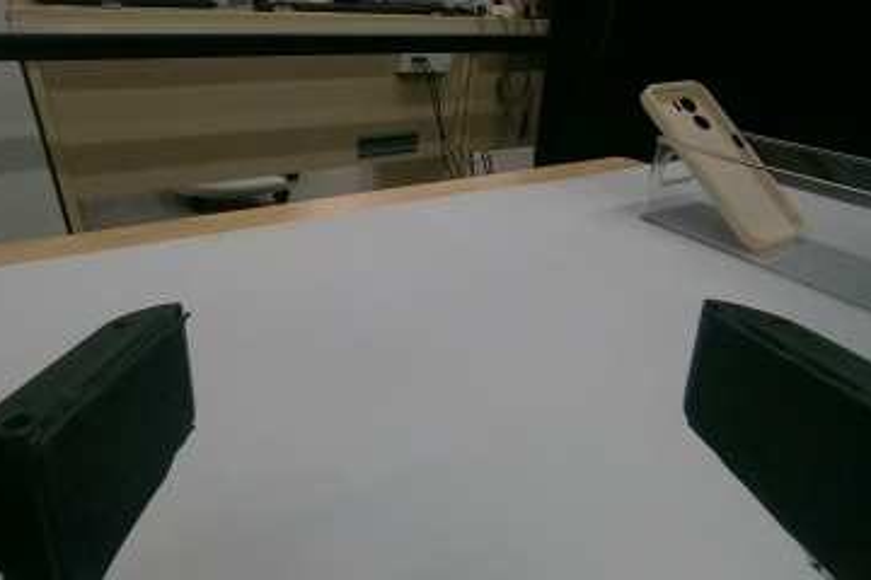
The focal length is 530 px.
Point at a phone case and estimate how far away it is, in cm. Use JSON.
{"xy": [683, 109], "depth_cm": 48.0}
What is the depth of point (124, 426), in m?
0.07
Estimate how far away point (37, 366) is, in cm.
26.6
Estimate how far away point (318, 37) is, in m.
1.07
